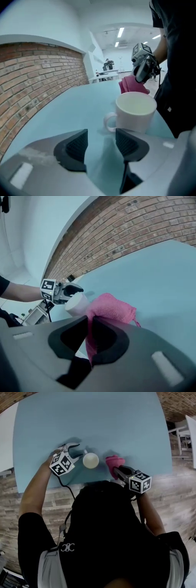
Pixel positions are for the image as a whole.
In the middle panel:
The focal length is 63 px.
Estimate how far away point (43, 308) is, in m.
2.71
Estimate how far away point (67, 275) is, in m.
1.28
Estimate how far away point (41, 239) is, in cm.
75.0
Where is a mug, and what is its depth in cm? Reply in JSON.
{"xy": [77, 304], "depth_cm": 19.3}
